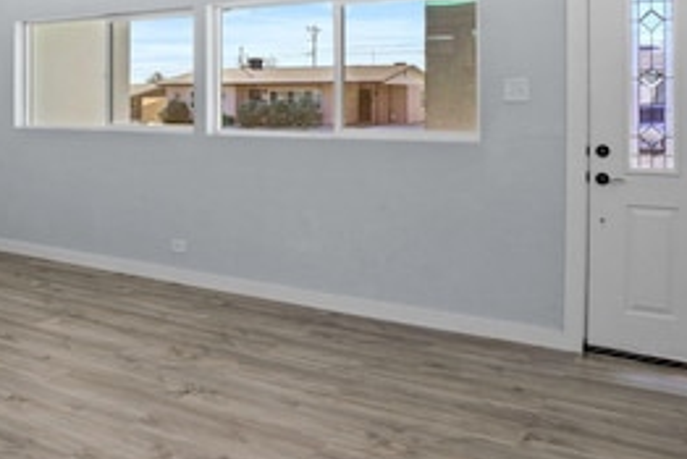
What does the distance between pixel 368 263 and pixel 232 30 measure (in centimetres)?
193

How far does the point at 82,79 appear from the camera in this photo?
6.31m

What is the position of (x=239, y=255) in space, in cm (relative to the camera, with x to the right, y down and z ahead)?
(-76, 18, 552)

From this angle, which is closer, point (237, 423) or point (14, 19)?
point (237, 423)

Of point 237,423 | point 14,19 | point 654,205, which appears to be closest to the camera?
point 237,423

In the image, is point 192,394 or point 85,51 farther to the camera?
point 85,51

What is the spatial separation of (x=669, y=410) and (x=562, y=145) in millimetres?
1393

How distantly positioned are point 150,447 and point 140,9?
3688 millimetres

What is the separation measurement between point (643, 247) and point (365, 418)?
6.11 ft

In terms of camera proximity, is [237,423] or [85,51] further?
[85,51]

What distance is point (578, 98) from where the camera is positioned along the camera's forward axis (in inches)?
178

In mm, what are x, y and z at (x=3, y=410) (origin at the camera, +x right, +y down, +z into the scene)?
(-1498, 806, 3300)

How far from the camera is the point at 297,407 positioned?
3.63 meters

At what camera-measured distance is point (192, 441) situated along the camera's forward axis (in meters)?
3.19

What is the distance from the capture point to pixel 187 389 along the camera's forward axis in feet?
12.3

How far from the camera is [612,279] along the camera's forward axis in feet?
15.2

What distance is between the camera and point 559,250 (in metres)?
4.66

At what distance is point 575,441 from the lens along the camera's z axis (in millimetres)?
3546

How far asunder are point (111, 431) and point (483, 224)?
250 cm

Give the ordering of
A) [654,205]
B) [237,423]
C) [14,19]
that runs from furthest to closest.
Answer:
[14,19] > [654,205] > [237,423]

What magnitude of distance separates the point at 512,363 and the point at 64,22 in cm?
436

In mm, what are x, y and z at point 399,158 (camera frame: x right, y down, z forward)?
(303, -452, 4947)

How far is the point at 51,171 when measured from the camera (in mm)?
6196
